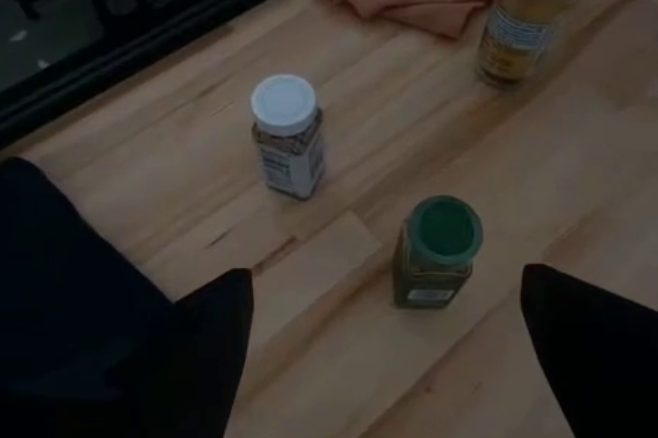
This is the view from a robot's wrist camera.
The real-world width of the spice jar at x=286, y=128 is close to 4.9 cm.
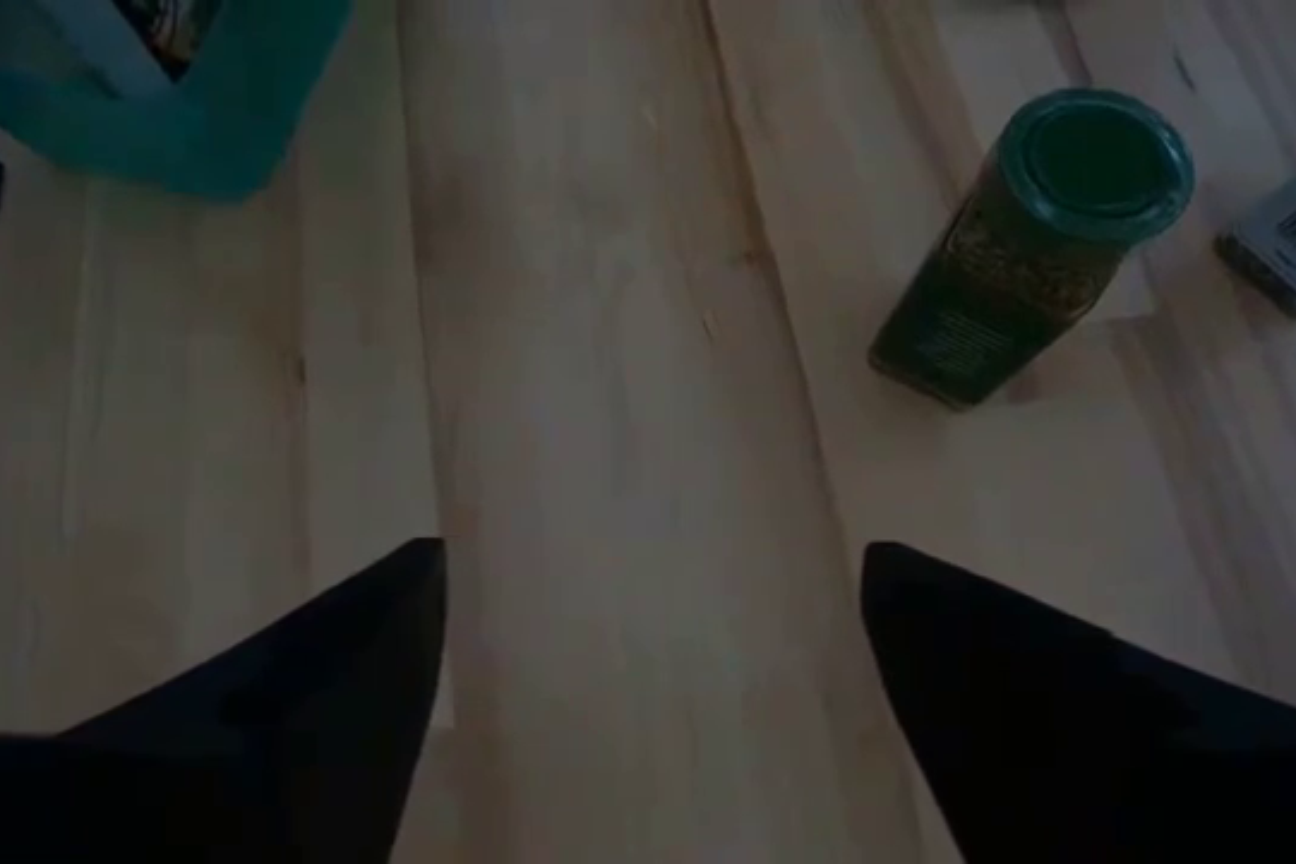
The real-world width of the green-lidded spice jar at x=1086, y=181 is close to 4.2 cm.
